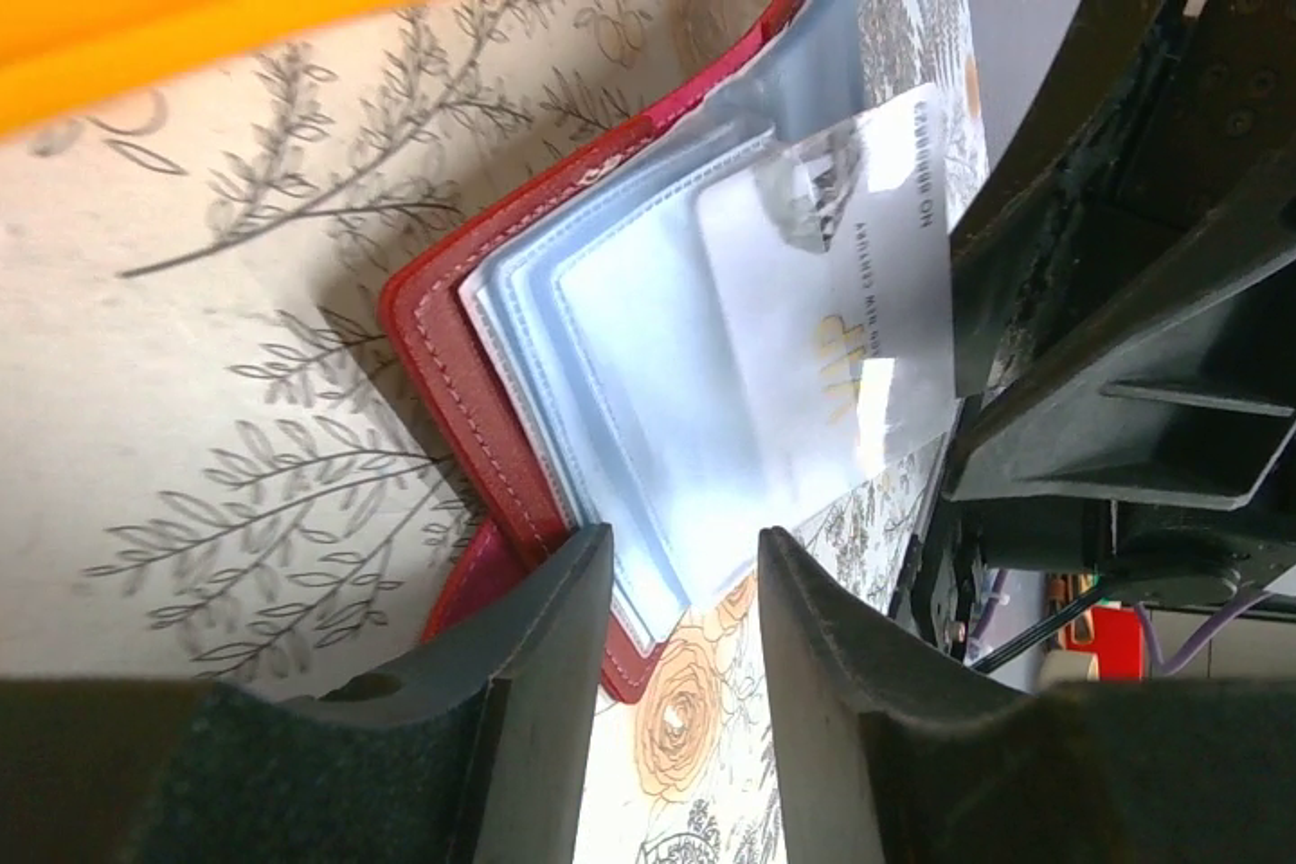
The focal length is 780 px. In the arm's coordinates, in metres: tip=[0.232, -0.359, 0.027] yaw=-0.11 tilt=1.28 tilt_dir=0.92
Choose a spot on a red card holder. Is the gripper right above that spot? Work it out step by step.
Red card holder: pixel (445, 359)
Spot straight below the gripper: (646, 536)
Gap right in the image ≈ -0.051 m
Gap up in the image ≈ 0.028 m
Image right, in the arm's axes = (cos(yaw), sin(yaw)) = (cos(-0.11), sin(-0.11)) = (0.994, -0.110)
Image up, in the arm's axes = (-sin(yaw), cos(yaw)) = (0.110, 0.994)
Move = gap right * image right + gap up * image up = -0.051 * (0.994, -0.110) + 0.028 * (0.110, 0.994) = (-0.048, 0.033) m
New position = tip + move = (0.232, -0.359) + (-0.048, 0.033) = (0.184, -0.326) m
Length of the move = sqrt((-0.048)^2 + 0.033^2) = 0.058 m
Lined up (within 0.02 m)? 0.058 >= 0.02, so no
